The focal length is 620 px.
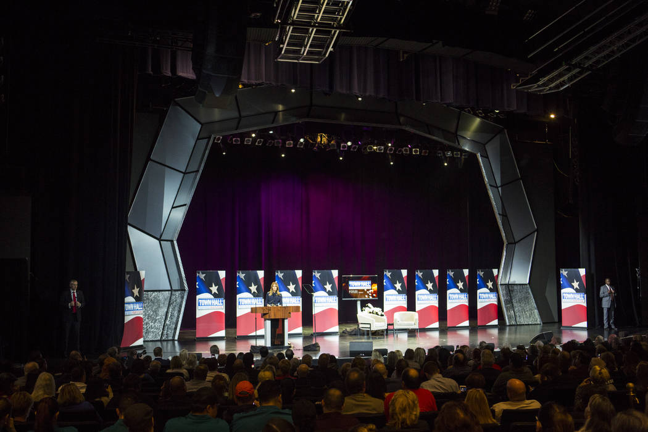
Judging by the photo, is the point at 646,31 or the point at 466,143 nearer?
the point at 646,31

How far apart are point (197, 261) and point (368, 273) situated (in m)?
5.29

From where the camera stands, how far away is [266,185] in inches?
689

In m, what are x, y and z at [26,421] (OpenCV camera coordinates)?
(-1.91, 1.32, 3.95)

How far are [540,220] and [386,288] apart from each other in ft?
18.3

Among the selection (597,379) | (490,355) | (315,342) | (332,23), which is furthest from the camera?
(315,342)

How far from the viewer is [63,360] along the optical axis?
9.53 meters

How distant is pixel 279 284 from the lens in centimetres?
1441

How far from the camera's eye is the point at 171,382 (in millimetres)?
4480

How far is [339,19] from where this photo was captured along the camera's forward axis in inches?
386

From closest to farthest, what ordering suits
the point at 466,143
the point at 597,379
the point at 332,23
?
the point at 597,379
the point at 332,23
the point at 466,143

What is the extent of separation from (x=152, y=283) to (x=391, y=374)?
8.33m

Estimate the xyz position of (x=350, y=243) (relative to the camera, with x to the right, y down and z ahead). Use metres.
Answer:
(0.81, 0.83, 18.61)

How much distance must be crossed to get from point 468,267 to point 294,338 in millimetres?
7235

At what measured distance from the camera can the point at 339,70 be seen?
1321 centimetres

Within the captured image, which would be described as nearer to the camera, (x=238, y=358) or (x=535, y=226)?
(x=238, y=358)

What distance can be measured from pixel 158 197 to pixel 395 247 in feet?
26.5

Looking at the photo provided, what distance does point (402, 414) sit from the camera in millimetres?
3486

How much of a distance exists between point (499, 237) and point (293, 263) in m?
6.84

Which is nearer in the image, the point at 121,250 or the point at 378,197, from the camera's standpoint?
the point at 121,250

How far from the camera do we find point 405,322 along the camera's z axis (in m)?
15.2

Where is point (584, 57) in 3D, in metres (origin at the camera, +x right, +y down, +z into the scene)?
(4.87, -2.96, 11.52)

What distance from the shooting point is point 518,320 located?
57.2 ft
